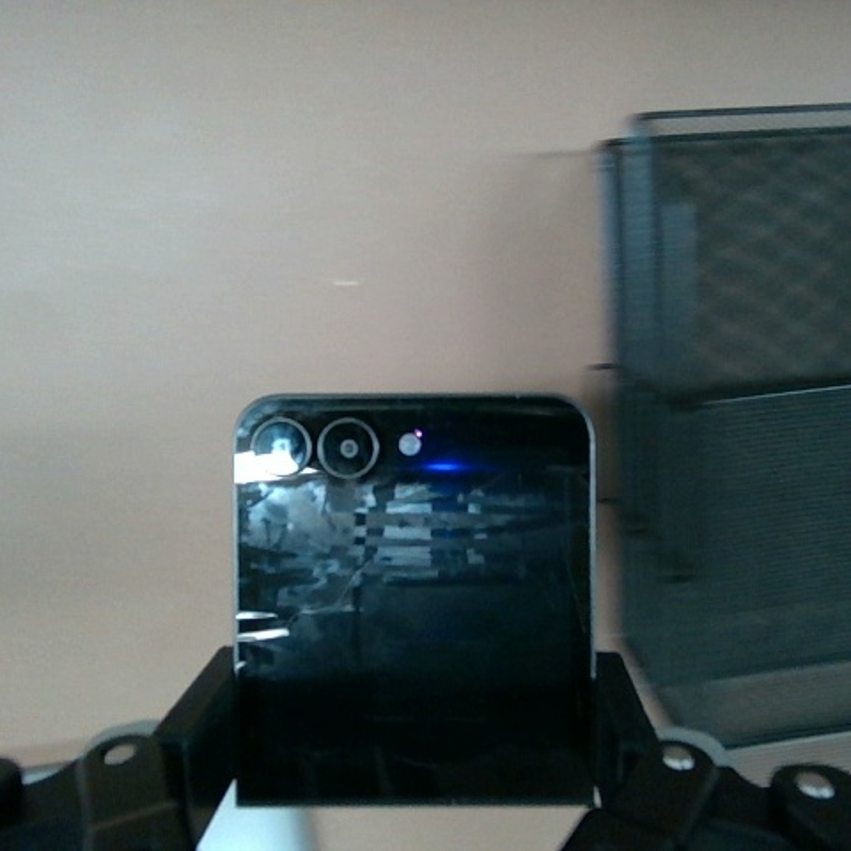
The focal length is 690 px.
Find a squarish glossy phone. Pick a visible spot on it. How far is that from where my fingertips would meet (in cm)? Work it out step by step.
Where the fingertips would meet: at (425, 678), depth ≈ 16.4 cm
Squarish glossy phone: at (413, 566), depth ≈ 14.4 cm
Forward = object depth - fingertip depth = 14.4 - 16.4 = -2.0 cm
Right of the fingertips ≈ -0.1 cm
Down from the fingertips ≈ -3.1 cm
Straight-line distance = sqrt(forward^2 + right^2 + down^2) = sqrt((-2.0)^2 + (-0.1)^2 + (-3.1)^2) = 3.7 cm
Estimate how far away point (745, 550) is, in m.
0.461
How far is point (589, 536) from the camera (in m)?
0.143
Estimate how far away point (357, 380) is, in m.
0.426
